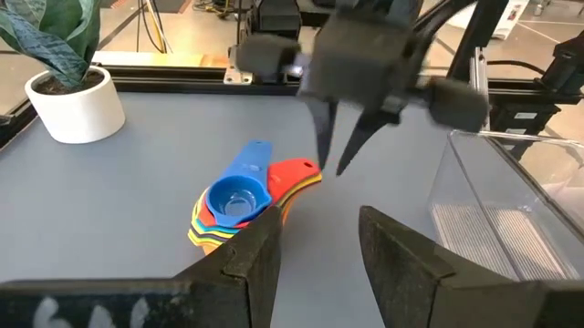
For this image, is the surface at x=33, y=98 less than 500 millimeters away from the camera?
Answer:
Yes
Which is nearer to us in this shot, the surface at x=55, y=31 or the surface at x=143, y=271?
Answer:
The surface at x=143, y=271
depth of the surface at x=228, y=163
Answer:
398 millimeters
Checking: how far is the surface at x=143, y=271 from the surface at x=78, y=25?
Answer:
295 millimeters
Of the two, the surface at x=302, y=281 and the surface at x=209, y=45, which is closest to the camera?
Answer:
The surface at x=302, y=281
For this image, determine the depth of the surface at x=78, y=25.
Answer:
342 millimeters
